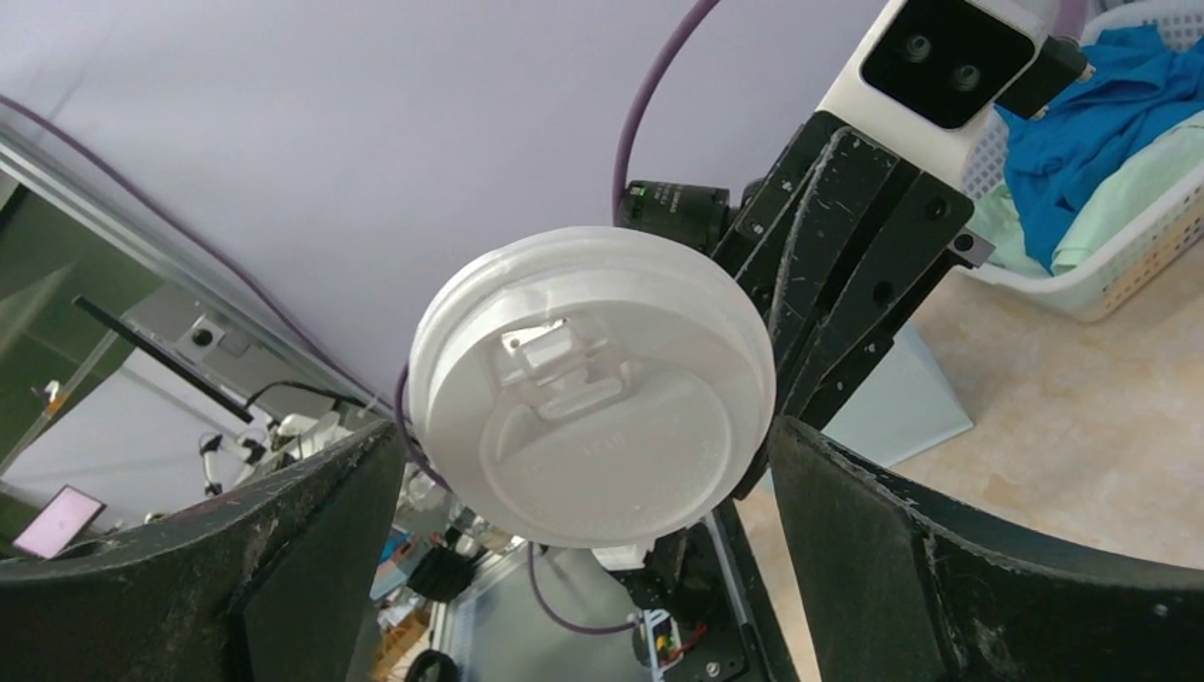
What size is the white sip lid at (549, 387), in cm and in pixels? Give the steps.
Real span ≈ 8.5 cm
Edges: (409, 387), (774, 387)
Apparent span = 774 - 409 = 365 px
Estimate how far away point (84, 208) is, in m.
0.713
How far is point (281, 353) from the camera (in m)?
0.842
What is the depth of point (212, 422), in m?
3.802
